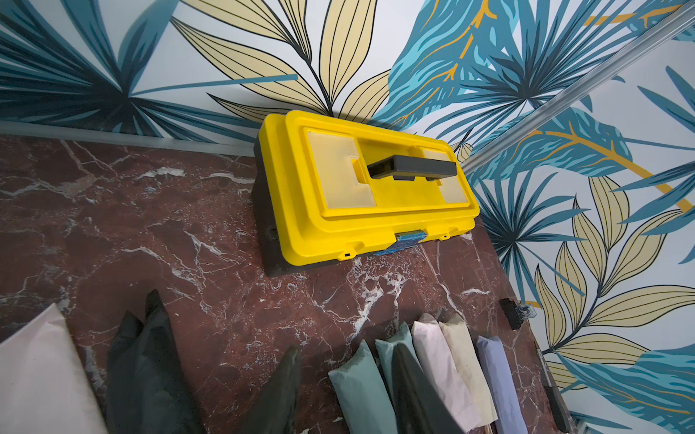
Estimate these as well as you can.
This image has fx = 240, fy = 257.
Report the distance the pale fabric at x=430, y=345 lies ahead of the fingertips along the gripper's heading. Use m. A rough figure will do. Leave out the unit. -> 0.22
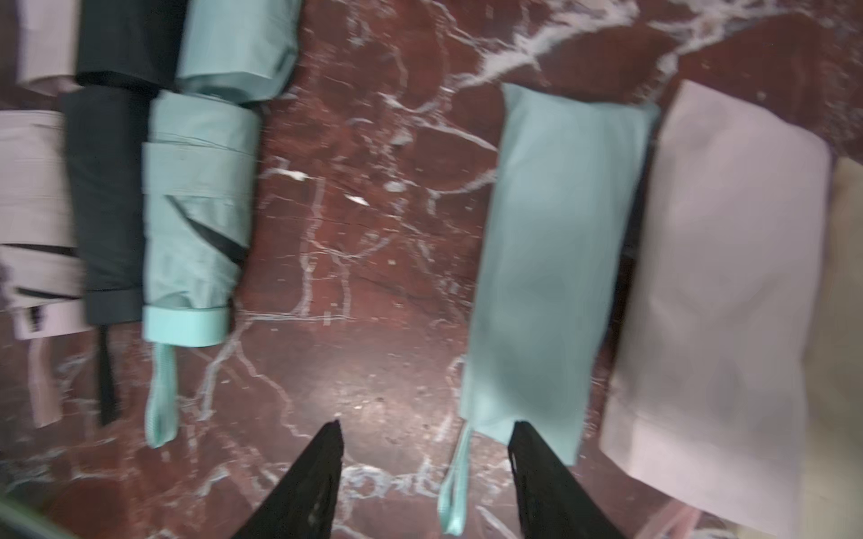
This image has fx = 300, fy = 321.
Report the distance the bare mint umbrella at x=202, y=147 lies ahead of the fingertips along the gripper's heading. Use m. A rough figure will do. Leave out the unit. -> 0.15
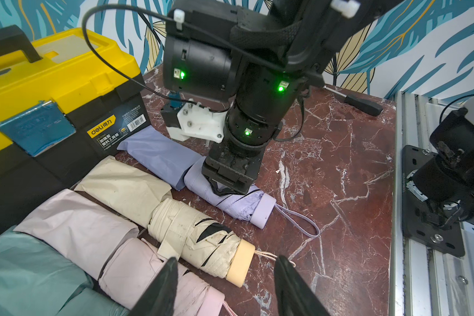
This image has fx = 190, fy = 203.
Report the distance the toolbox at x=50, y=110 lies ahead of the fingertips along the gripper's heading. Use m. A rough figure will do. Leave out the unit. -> 0.20
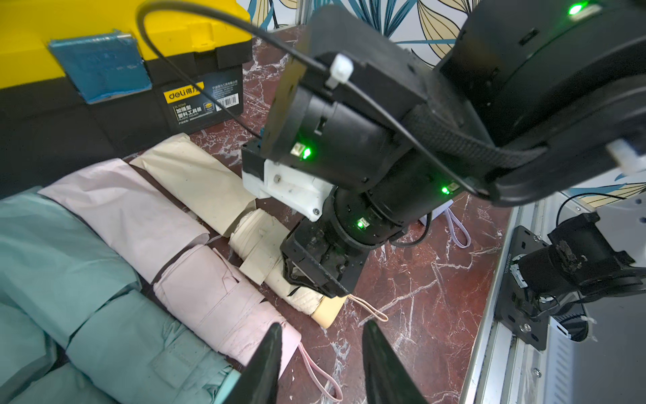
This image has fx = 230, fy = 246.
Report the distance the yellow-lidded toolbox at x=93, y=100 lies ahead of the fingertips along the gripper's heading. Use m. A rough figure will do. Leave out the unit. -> 0.20
